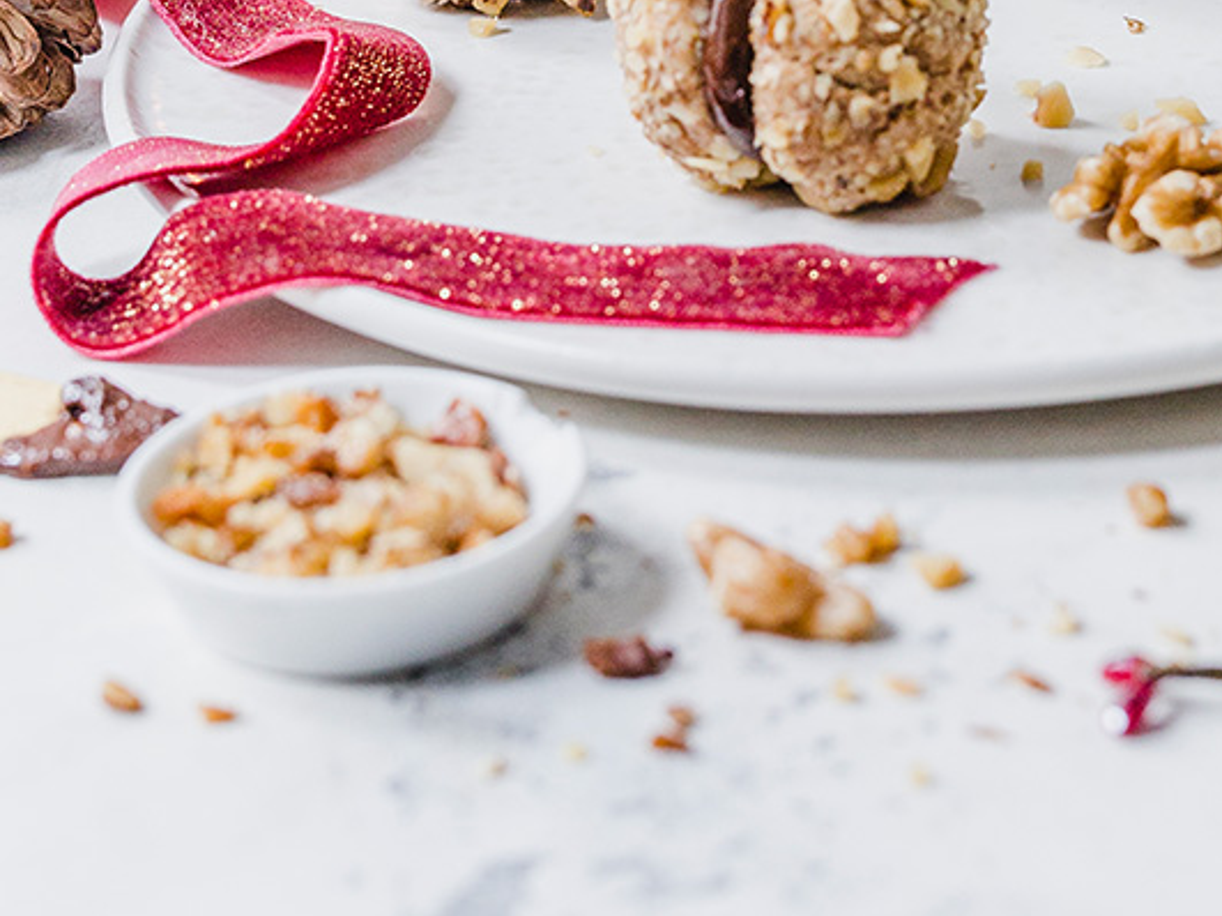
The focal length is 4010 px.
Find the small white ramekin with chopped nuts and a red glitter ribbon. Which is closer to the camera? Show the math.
Small white ramekin with chopped nuts: pixel (355, 514), depth ≈ 43.0 cm
Red glitter ribbon: pixel (369, 242), depth ≈ 47.9 cm
Compare the depths: 43.0 < 47.9
Closer: small white ramekin with chopped nuts
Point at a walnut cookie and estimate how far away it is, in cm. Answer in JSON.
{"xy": [797, 33], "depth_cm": 47.3}
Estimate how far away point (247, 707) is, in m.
0.428
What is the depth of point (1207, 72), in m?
0.523
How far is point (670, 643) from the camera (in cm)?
43.3
